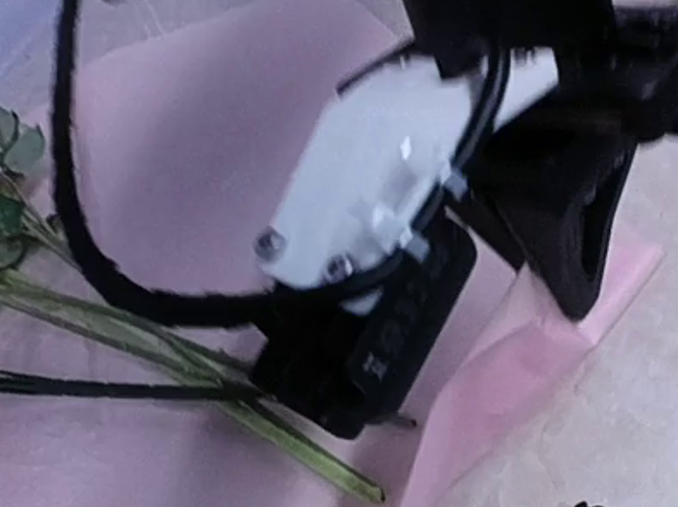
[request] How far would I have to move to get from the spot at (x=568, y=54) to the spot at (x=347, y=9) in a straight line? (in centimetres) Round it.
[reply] Roughly 40 centimetres
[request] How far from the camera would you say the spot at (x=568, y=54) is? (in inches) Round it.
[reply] Roughly 5 inches
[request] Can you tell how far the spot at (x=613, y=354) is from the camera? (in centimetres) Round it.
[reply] Roughly 26 centimetres
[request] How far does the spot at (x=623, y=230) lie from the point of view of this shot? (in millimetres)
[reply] Roughly 299 millimetres
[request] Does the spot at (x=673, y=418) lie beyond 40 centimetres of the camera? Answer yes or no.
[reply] No
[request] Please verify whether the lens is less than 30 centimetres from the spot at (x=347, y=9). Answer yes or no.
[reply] No
